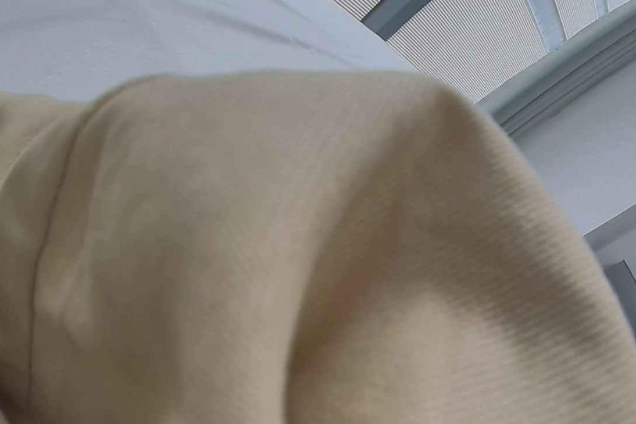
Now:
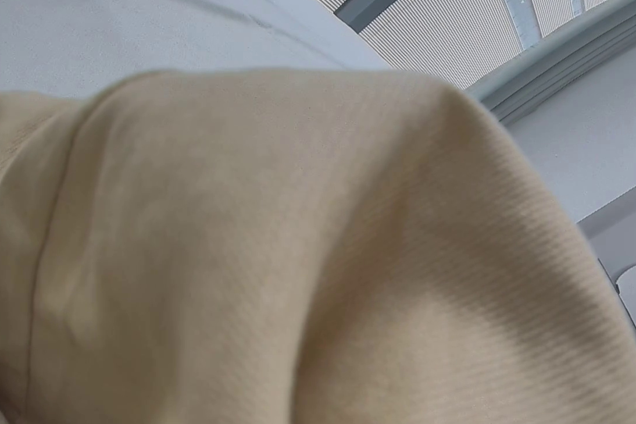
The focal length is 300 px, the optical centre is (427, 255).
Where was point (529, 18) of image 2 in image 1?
[553, 21]
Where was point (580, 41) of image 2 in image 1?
[604, 42]
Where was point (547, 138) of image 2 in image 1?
[572, 139]
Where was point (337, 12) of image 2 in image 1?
[364, 21]
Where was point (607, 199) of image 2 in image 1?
[633, 201]
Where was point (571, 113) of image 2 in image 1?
[596, 114]
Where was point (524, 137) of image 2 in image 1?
[550, 139]
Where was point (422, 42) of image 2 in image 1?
[448, 47]
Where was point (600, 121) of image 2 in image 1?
[625, 123]
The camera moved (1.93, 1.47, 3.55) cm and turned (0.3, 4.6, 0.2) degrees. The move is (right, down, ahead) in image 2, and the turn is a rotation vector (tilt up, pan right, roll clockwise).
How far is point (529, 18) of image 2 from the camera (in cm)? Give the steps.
In image 1: (553, 21)
Lens distortion: too large to triangulate
Estimated depth: about 122.4 cm
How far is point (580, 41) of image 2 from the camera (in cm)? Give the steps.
In image 1: (604, 42)
Lens distortion: too large to triangulate
Estimated depth: about 131.6 cm
